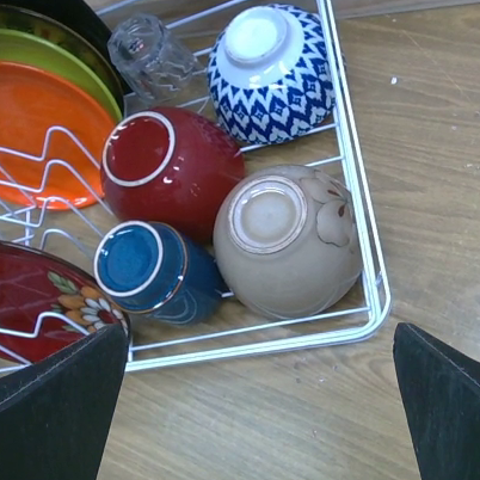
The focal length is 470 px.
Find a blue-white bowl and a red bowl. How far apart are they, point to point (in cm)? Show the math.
Blue-white bowl: pixel (271, 88), depth ≈ 34.2 cm
Red bowl: pixel (171, 166), depth ≈ 32.7 cm
Offset in the image plane ≈ 9.2 cm
Depth offset = 34.2 − 32.7 = 1.5 cm
Distance = √(offset in the image plane² + depth offset²) = √(9.2² + 1.5²) = 9.3 cm
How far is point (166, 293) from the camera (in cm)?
29.5
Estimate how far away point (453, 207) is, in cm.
34.3
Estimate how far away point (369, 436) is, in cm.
32.8
